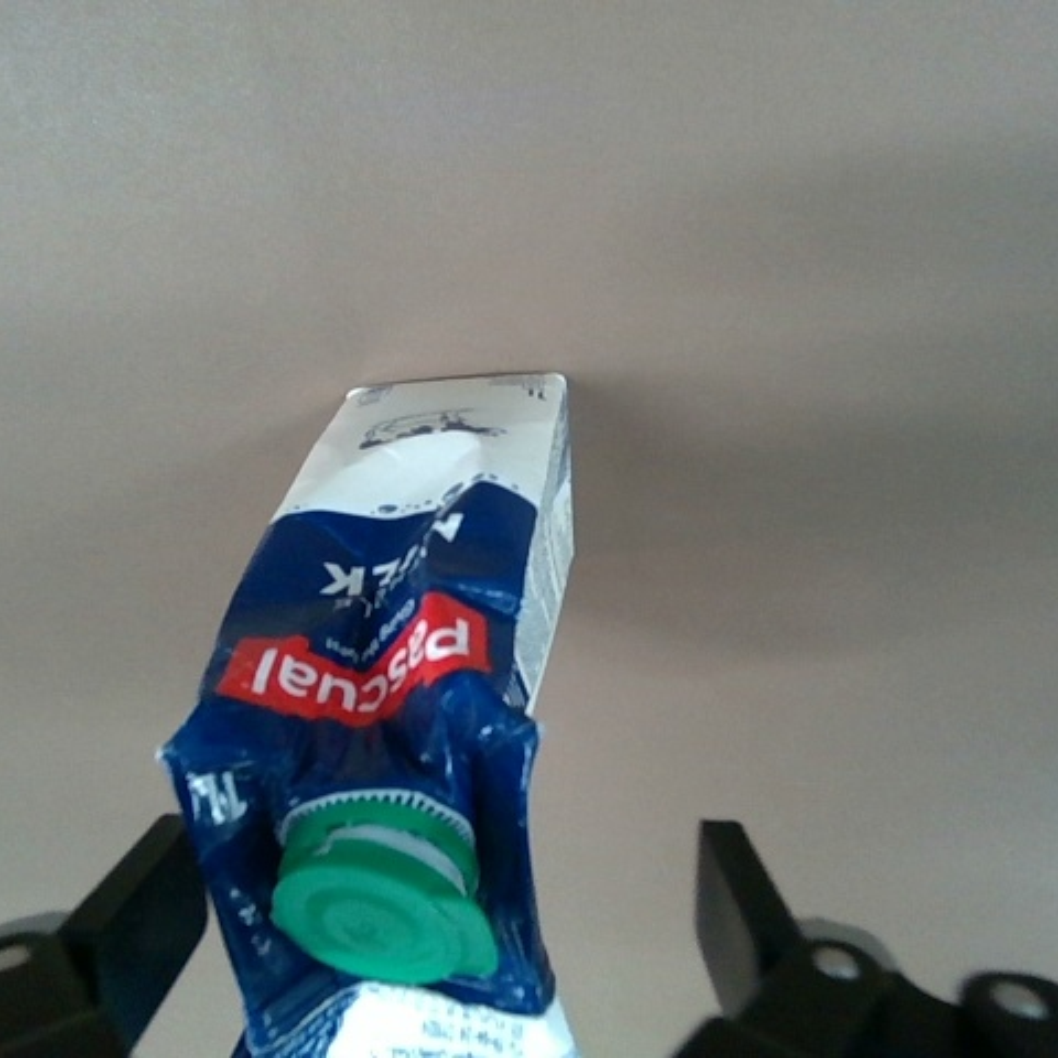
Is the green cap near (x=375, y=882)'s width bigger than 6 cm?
no
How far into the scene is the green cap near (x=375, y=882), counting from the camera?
Estimated at 4.7 in.
